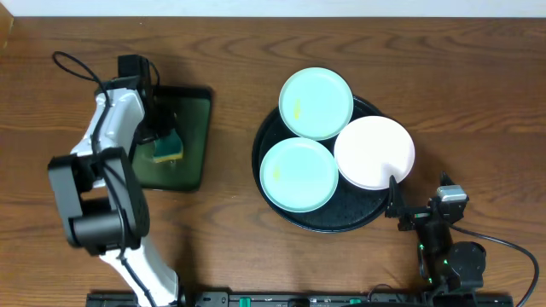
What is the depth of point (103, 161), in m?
0.481
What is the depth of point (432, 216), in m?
0.687
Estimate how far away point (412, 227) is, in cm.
72.2
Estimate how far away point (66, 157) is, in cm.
49.1
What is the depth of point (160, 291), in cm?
63.5
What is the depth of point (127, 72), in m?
0.729
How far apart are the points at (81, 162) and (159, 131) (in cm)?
33.6
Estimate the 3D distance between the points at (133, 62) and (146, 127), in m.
0.131
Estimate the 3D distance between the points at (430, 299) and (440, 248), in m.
0.087
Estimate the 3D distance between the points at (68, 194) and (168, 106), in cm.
39.4
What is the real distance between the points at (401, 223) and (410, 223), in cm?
3.6
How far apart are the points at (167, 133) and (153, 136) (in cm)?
3.4
